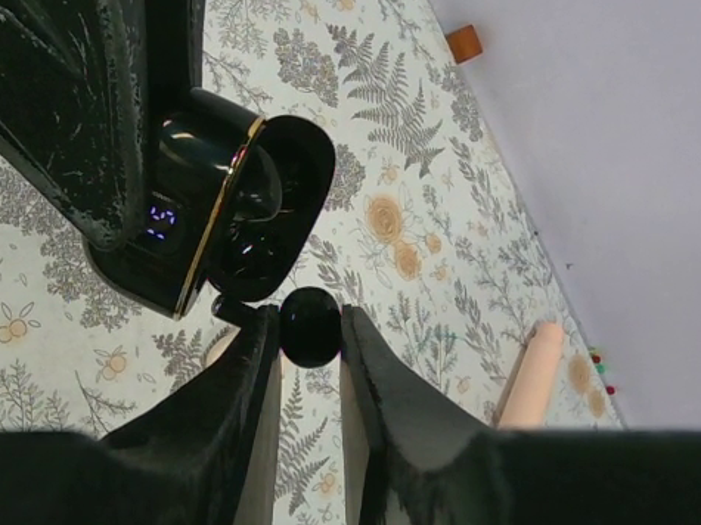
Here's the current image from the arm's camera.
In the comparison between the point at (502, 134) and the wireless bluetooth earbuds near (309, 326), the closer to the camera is the wireless bluetooth earbuds near (309, 326).
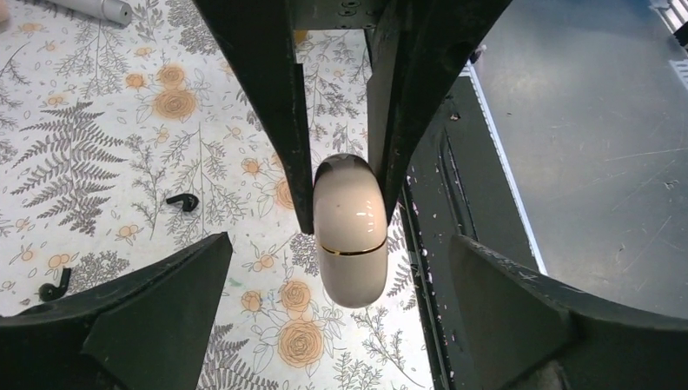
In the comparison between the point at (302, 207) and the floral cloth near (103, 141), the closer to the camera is the point at (302, 207).
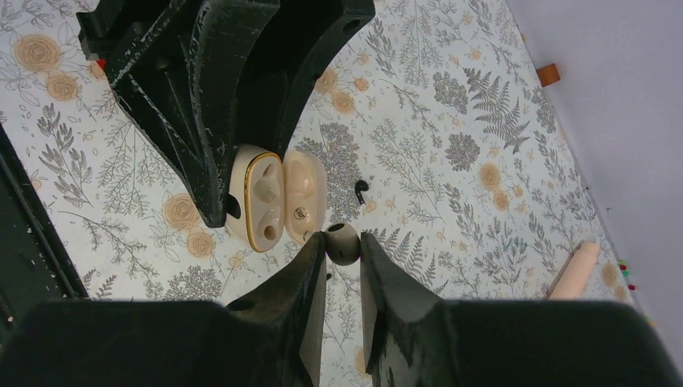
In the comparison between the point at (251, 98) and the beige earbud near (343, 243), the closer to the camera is the beige earbud near (343, 243).
